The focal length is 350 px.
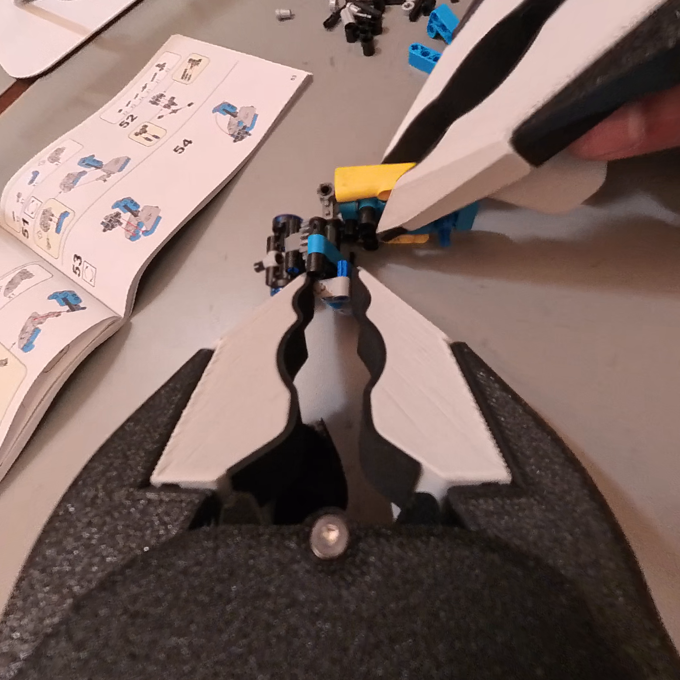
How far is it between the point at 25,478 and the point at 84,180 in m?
0.165

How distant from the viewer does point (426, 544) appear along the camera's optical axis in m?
0.054

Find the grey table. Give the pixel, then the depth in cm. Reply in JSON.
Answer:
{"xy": [551, 343], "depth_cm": 14.6}

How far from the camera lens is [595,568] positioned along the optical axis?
0.056 meters

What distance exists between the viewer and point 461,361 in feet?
0.299

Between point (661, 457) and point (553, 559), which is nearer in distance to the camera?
point (553, 559)

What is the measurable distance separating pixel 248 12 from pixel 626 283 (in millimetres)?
295

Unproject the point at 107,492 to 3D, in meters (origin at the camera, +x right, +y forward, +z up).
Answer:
(-0.040, 0.063, -0.026)

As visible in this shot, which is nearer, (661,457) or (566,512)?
(566,512)

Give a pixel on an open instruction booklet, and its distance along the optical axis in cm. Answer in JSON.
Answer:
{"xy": [120, 207], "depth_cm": 19.0}

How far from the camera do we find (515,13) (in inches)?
3.80

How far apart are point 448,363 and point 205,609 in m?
0.068

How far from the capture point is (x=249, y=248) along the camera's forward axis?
0.603 ft

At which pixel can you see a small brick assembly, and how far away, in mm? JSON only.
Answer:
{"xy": [314, 248], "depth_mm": 133}

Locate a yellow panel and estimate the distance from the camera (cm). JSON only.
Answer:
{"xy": [369, 180], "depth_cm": 13.3}

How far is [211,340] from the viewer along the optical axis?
0.175 metres

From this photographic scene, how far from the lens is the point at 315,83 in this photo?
20.4 centimetres

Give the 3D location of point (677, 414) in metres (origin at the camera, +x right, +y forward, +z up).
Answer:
(0.123, 0.133, -0.026)

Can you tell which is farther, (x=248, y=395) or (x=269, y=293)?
(x=269, y=293)

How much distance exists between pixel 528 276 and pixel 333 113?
0.468 feet

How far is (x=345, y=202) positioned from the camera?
14.0 centimetres
